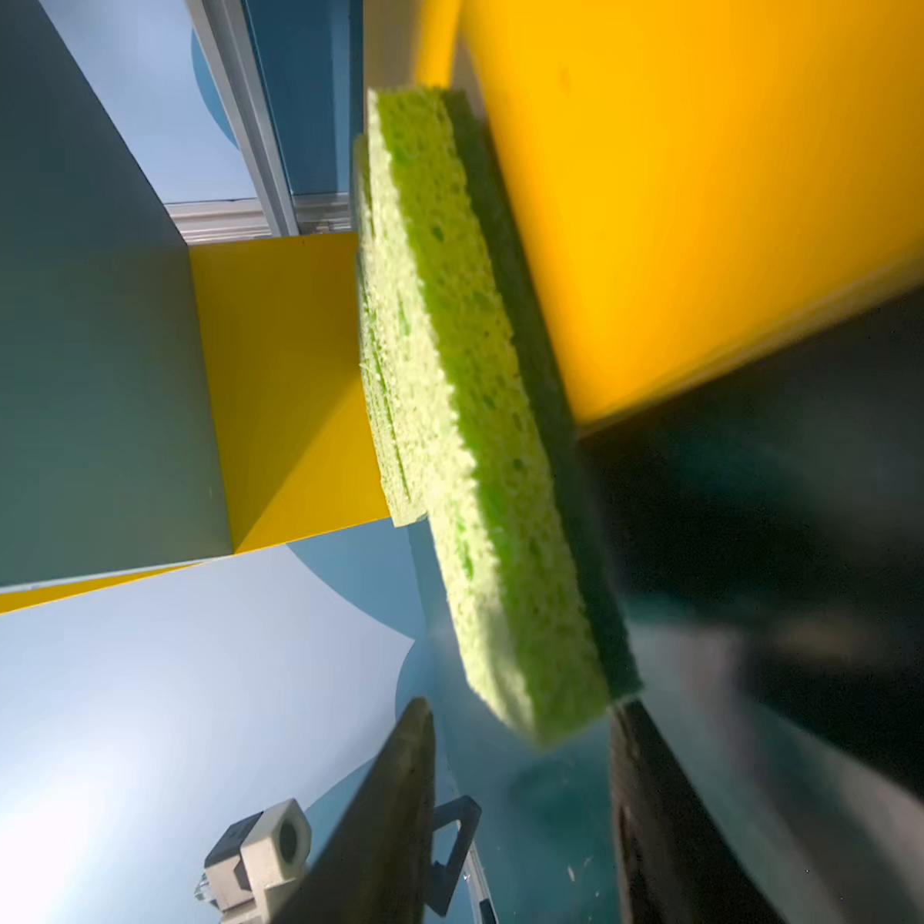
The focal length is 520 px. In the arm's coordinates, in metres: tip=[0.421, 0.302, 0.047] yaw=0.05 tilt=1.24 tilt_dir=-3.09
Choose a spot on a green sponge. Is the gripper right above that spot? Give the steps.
Green sponge: pixel (453, 319)
Spot straight below the gripper: (668, 667)
Offset right in the image ≈ -0.029 m
Offset up in the image ≈ 0.064 m
Image right, in the arm's axes = (cos(yaw), sin(yaw)) = (cos(0.05), sin(0.05)) = (0.999, 0.050)
Image up, in the arm's axes = (-sin(yaw), cos(yaw)) = (-0.050, 0.999)
Move = offset right × image right + offset up × image up = -0.029 × (0.999, 0.050) + 0.064 × (-0.050, 0.999) = (-0.032, 0.062) m
Goal = tip + move = (0.421, 0.302) + (-0.032, 0.062) = (0.389, 0.364) m
Length of the move = √((-0.032)² + 0.062²) = 0.070 m
Lined up (within 0.02 m)? 0.070 ≥ 0.02, so no
